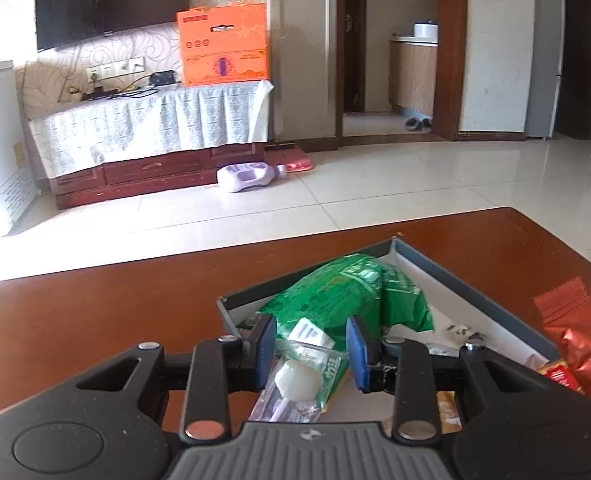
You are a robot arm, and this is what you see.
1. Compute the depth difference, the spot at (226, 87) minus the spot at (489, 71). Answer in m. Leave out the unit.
-0.83
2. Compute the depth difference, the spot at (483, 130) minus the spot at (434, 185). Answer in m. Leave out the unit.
0.89
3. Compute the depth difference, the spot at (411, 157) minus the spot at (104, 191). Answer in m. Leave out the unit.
0.49
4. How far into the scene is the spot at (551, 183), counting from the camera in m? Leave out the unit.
1.87
